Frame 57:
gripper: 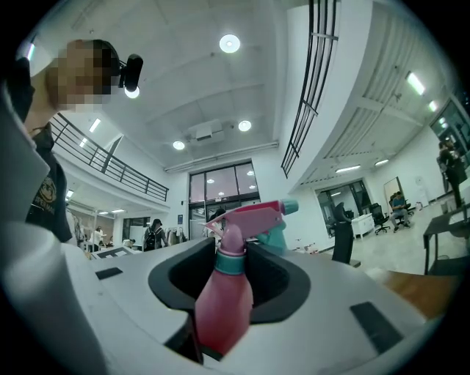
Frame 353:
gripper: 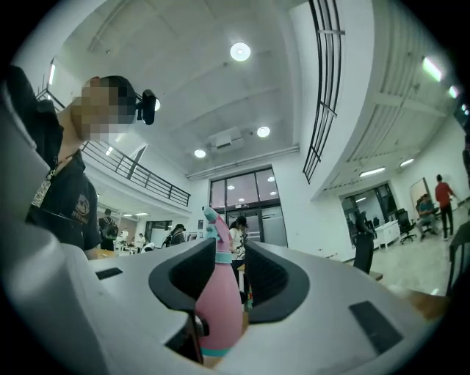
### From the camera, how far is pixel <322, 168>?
2.64 m

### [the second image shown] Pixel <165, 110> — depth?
3.13 m

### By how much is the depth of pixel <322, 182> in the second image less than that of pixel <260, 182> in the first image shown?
1.79 m

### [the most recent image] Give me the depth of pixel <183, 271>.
0.07 m

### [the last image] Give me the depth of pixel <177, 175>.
5.22 m

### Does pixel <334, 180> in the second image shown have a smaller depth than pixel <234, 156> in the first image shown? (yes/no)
Yes

